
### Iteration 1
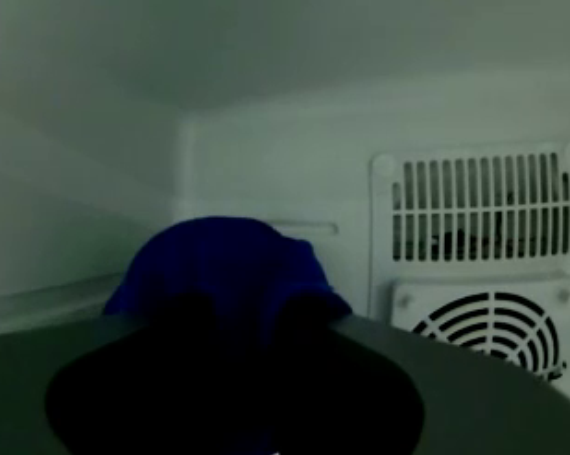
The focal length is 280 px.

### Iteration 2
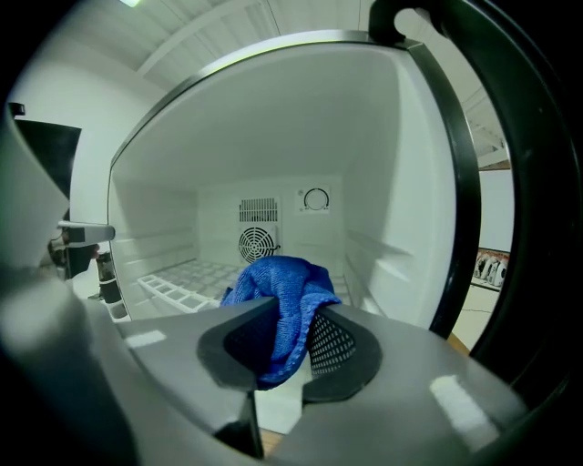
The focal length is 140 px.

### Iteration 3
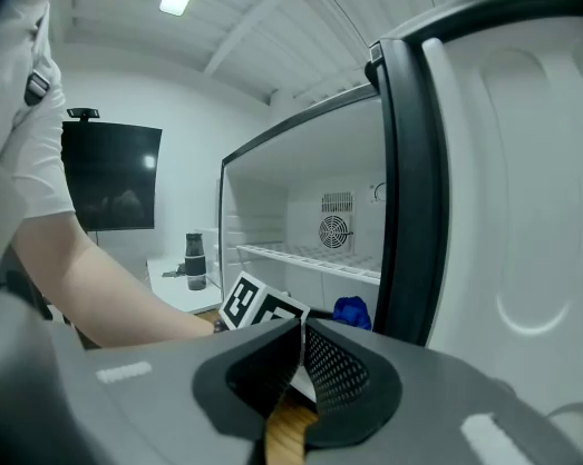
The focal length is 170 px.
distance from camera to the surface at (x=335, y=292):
16.3 in.
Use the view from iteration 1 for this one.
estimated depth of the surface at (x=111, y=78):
3.8 in.
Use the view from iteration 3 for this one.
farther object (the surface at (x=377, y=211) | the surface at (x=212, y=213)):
The surface at (x=212, y=213).
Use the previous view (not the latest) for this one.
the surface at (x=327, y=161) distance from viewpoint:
7.1 in.
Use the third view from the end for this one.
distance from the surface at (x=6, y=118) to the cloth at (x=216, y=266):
4.1 in.
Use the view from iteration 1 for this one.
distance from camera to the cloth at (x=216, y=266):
4.2 in.
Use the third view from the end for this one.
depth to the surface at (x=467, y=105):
4.4 in.
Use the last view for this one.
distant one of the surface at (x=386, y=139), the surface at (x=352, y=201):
The surface at (x=352, y=201).
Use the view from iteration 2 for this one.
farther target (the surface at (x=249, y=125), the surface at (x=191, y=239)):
The surface at (x=191, y=239).
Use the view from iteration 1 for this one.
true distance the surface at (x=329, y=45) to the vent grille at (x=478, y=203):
3.8 in.
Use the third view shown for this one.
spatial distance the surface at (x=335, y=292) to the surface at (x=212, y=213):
64.3 in.
